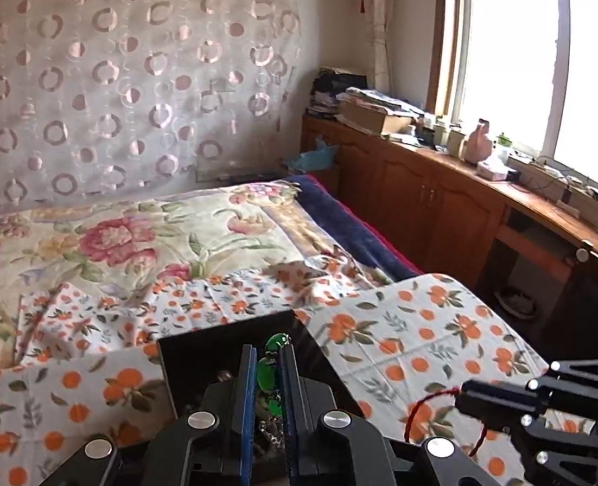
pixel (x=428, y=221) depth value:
1.5 metres
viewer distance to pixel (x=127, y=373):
0.3 metres
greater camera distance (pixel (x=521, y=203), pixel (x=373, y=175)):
pixel (x=373, y=175)
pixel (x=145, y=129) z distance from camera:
1.8 metres
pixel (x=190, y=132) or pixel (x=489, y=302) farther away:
pixel (x=190, y=132)
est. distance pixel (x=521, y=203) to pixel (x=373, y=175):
0.9 metres
